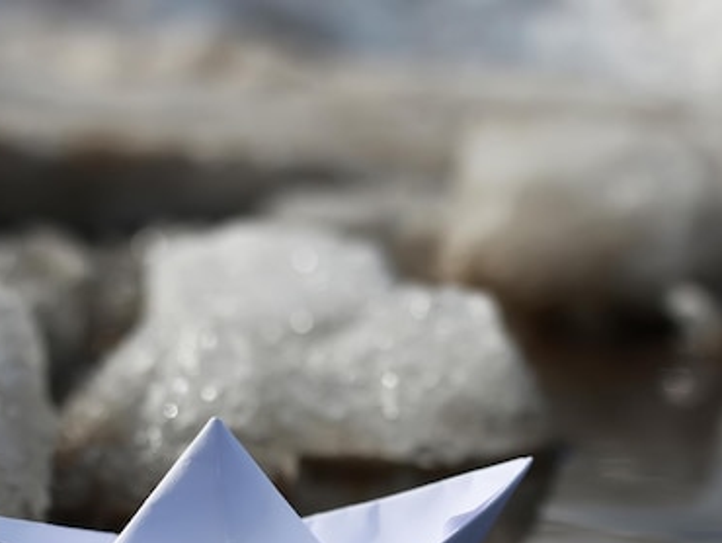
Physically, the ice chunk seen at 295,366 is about 19.3 centimeters in length.
